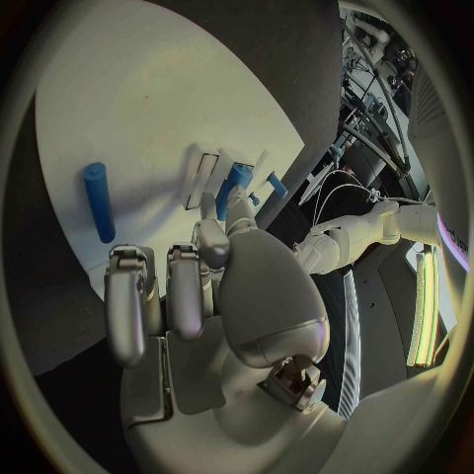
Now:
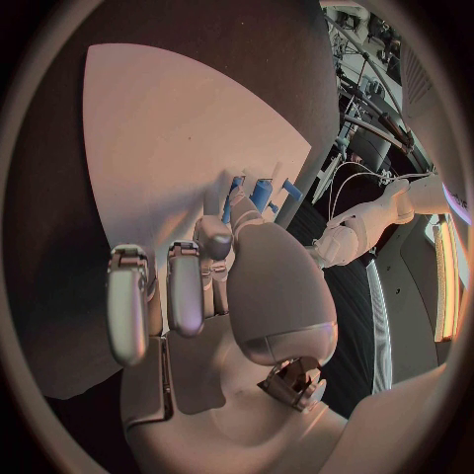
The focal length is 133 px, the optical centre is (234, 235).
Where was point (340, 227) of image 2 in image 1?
[323, 236]
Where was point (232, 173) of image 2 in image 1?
[203, 149]
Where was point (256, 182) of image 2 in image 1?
[232, 165]
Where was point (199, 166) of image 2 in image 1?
[162, 134]
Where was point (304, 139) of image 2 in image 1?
[298, 134]
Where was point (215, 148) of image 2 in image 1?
[184, 115]
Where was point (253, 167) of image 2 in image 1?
[233, 149]
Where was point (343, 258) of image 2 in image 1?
[322, 268]
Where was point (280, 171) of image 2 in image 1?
[266, 161]
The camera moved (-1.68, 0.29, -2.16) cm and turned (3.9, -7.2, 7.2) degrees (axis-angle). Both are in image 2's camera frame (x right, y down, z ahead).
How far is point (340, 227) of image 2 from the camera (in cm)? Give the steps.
Same point in image 1: (323, 236)
Lens distortion: too large to triangulate
Depth ≈ 30.0 cm
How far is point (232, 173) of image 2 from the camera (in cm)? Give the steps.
Same point in image 1: (203, 149)
Lens distortion: too large to triangulate
Depth ≈ 12.8 cm
